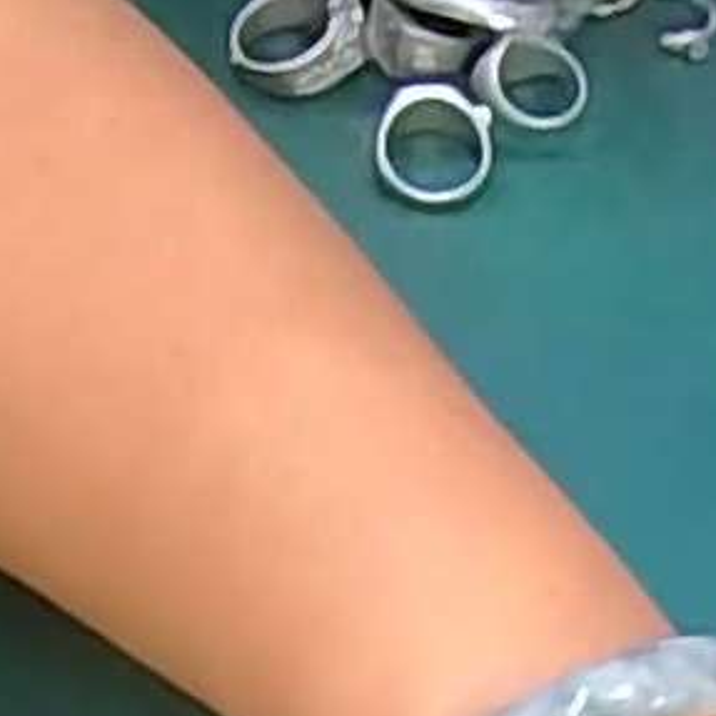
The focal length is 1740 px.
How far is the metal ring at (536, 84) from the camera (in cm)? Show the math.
Endpoints: (468, 82), (589, 82)
Real size ≈ 2.4 cm
Size in pixels = 589 - 468 = 121 px
Distance from the camera = focal length × real size / size in pixels = 1740 × 2.4 / 121 = 34.5 cm
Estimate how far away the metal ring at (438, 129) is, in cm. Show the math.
Endpoints: (433, 82), (433, 212)
Real size ≈ 2.6 cm
Size in pixels = 212 - 82 = 130 px
Distance from the camera = focal length × real size / size in pixels = 1740 × 2.6 / 130 = 34.8 cm
